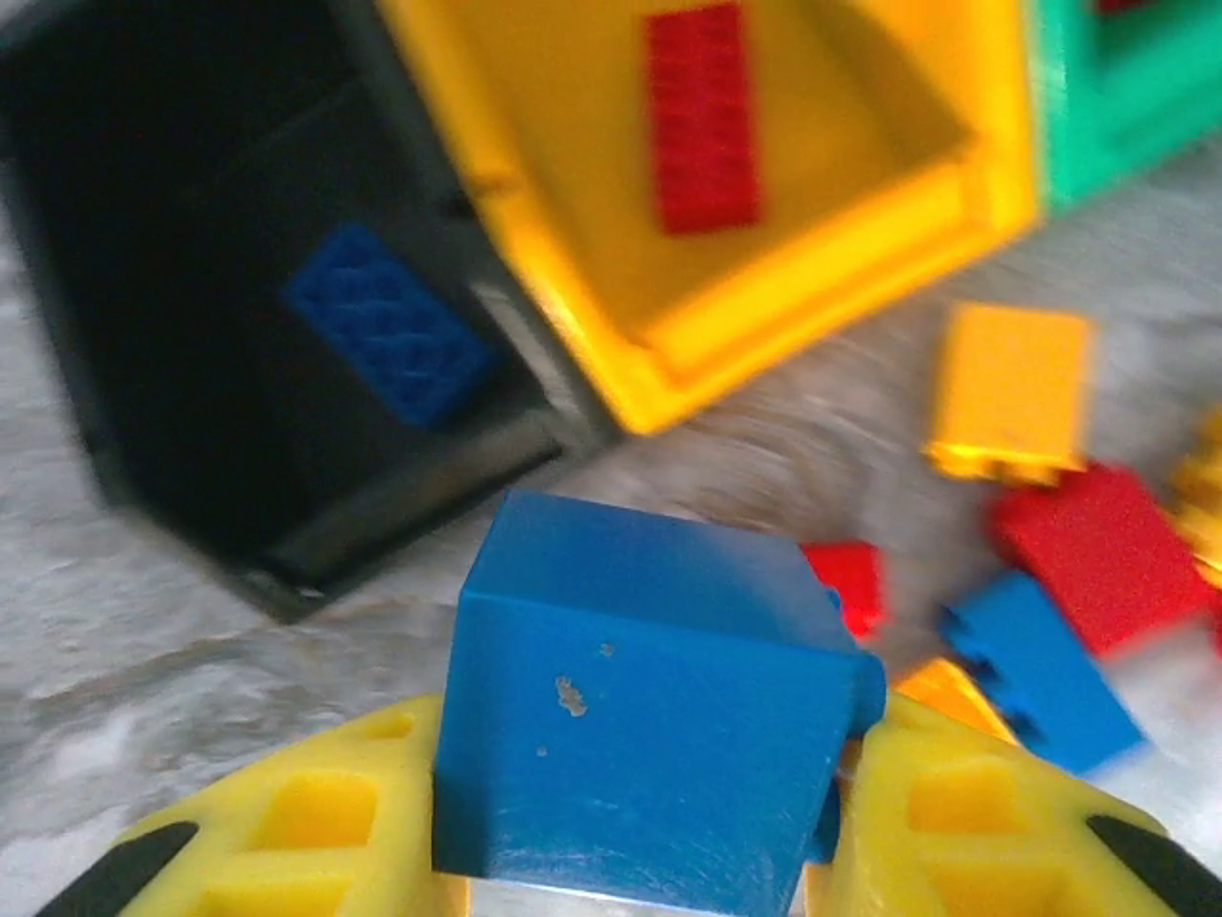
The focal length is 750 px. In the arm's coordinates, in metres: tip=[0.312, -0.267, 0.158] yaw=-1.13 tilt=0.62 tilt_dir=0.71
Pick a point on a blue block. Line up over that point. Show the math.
Blue block: pixel (659, 686)
Going straight down, the gripper lands at: (716, 640)
Error right in the picture ≈ 0.007 m (measured in the arm's xy plane; from this camera angle, the point appears left of the landing spot)
Error up in the picture ≈ 0.011 m (measured in the arm's xy plane; from this camera angle, the point appears below the landing spot)
Picture right, in the arm's axes = (cos(yaw), sin(yaw)) = (cos(-1.13), sin(-1.13)) = (0.427, -0.904)
Picture up, in the arm's axes = (-sin(yaw), cos(yaw)) = (0.904, 0.427)
Move = error right × picture right + error up × picture up = 0.007 × (0.427, -0.904) + 0.011 × (0.904, 0.427) = (0.013, -0.002) m
Goal = tip + move = (0.312, -0.267) + (0.013, -0.002) = (0.325, -0.269) m
Length of the move = √(0.013² + (-0.002)²) = 0.013 m
Lined up before the move (within 0.02 m)? 0.013 < 0.02, so yes
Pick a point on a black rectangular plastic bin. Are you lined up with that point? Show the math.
Black rectangular plastic bin: pixel (188, 142)
Going straight down, the gripper lands at: (716, 640)
Error right in the picture ≈ -0.178 m
Error up in the picture ≈ 0.169 m
Picture right, in the arm's axes = (cos(yaw), sin(yaw)) = (cos(-1.13), sin(-1.13)) = (0.427, -0.904)
Picture up, in the arm's axes = (-sin(yaw), cos(yaw)) = (0.904, 0.427)
Move = error right × picture right + error up × picture up = -0.178 × (0.427, -0.904) + 0.169 × (0.904, 0.427) = (0.077, 0.233) m
Goal = tip + move = (0.312, -0.267) + (0.077, 0.233) = (0.389, -0.034) m
Length of the move = √(0.077² + 0.233²) = 0.245 m
Lined up (within 0.02 m)? 0.245 ≥ 0.02, so no
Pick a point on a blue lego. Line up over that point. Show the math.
Blue lego: pixel (1037, 673)
Going straight down, the gripper lands at: (716, 640)
Error right in the picture ≈ 0.081 m
Error up in the picture ≈ -0.004 m
Picture right, in the arm's axes = (cos(yaw), sin(yaw)) = (cos(-1.13), sin(-1.13)) = (0.427, -0.904)
Picture up, in the arm's axes = (-sin(yaw), cos(yaw)) = (0.904, 0.427)
Move = error right × picture right + error up × picture up = 0.081 × (0.427, -0.904) + (-0.004) × (0.904, 0.427) = (0.031, -0.075) m
Goal = tip + move = (0.312, -0.267) + (0.031, -0.075) = (0.343, -0.342) m
Length of the move = √(0.031² + (-0.075)²) = 0.081 m
Lined up before the move (within 0.02 m)? 0.081 ≥ 0.02, so no
